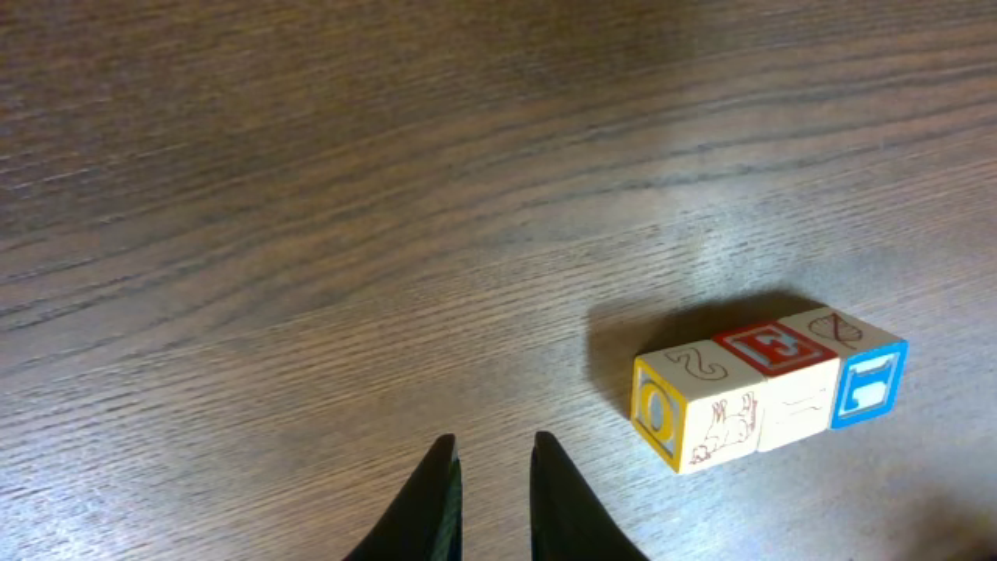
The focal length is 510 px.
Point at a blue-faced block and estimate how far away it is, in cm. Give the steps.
Position in the image: (870, 349)
Edge pixels: (831, 308), (882, 413)
Size in the image = √((882 - 831)² + (413 - 308)²) = 117 px
True size ≈ 4.1 cm
Depth = focal length · true size / size in the image = 510 · 4.1 / 117 = 17.9 cm
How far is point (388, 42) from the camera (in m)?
0.120
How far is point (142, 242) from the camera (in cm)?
11.9
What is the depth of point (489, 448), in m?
0.172
